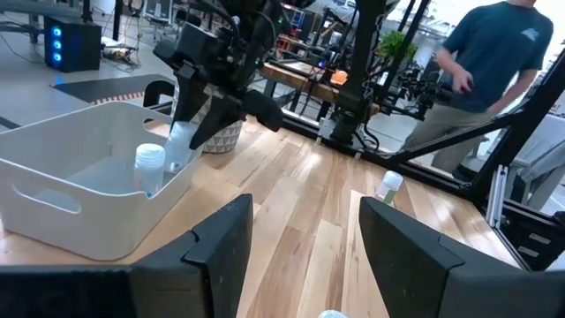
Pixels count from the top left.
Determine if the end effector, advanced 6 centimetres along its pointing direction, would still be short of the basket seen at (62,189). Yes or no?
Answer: yes
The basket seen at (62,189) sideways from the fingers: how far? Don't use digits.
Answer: nineteen centimetres to the left
